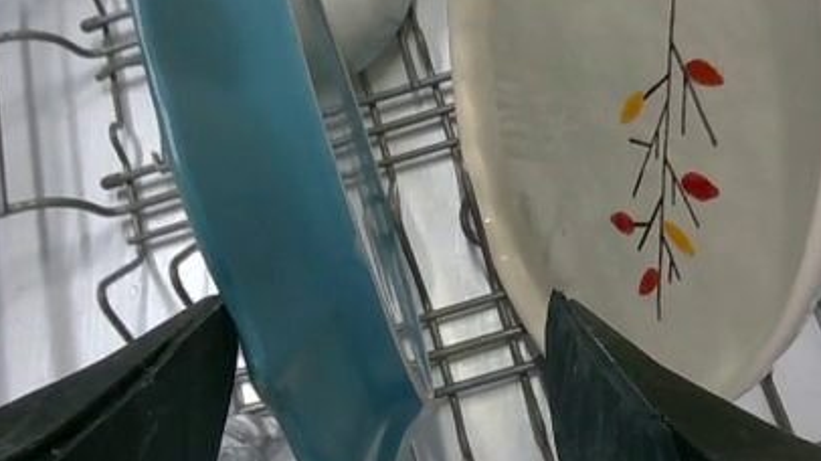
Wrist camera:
Q: Which side, left or right, should the arm veer to avoid clipping the dish rack at <25, 199>?
1) right 2) left
A: 1)
Q: On which side should I place a label so it stays clear of the teal plate at <253, 100>, right or left?
1) right 2) left
A: 1)
Q: Suppose another picture is butted against this photo's left edge. Is the teal plate at <253, 100> nearer that shared border than the opposite edge?
1) no 2) yes
A: 2)
